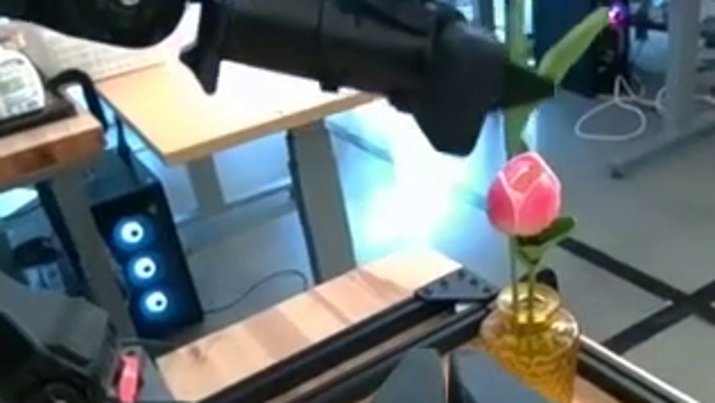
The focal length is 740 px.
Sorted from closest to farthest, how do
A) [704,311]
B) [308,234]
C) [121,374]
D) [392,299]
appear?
1. [121,374]
2. [392,299]
3. [308,234]
4. [704,311]

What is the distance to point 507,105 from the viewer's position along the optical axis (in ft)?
1.475

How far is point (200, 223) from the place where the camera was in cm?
274.6

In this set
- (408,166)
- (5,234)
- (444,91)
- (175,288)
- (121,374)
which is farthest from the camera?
(408,166)

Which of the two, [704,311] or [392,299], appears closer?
[392,299]

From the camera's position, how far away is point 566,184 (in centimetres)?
276.6

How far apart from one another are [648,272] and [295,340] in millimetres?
1723

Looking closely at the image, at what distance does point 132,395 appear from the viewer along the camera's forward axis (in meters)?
0.614

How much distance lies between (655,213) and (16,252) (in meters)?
2.130

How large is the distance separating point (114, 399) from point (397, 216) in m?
2.195

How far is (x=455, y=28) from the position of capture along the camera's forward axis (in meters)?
0.405

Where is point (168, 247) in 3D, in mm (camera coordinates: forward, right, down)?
(2141, -542, 136)

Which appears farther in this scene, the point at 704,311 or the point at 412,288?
the point at 704,311

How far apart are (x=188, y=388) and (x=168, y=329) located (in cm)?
162.5

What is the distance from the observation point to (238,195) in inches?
113.86

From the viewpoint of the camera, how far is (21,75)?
1.523 metres

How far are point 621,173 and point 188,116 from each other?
1.897 m

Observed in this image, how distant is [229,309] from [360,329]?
1672mm

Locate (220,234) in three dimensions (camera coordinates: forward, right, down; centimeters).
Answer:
(271.2, -49.6, 12.3)

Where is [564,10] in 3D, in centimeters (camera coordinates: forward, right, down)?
(351.9, 98.3, -90.0)

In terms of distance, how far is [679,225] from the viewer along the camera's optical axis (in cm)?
236.5

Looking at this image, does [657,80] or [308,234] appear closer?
[308,234]

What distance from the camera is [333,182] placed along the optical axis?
67.53 inches
